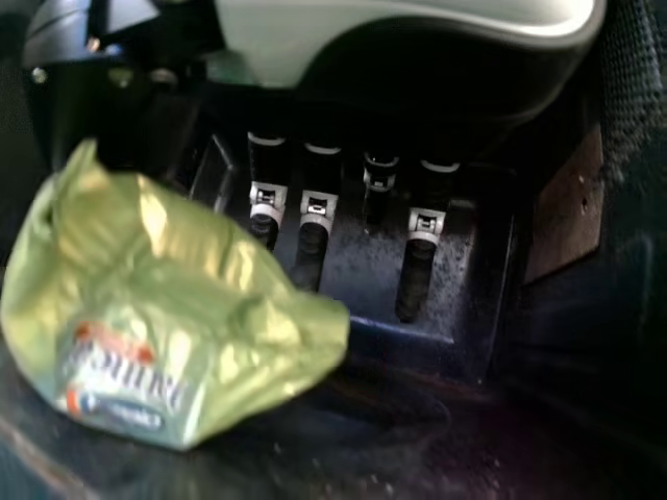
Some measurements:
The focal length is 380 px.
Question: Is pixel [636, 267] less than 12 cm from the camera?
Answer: Yes.

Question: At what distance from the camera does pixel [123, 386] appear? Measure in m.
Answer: 0.053 m.

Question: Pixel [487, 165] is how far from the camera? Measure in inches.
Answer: 11.8 in.

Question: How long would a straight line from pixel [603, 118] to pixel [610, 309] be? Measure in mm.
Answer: 73 mm.

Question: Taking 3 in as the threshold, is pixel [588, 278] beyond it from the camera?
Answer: Yes.

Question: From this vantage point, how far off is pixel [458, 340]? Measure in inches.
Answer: 10.8 in.

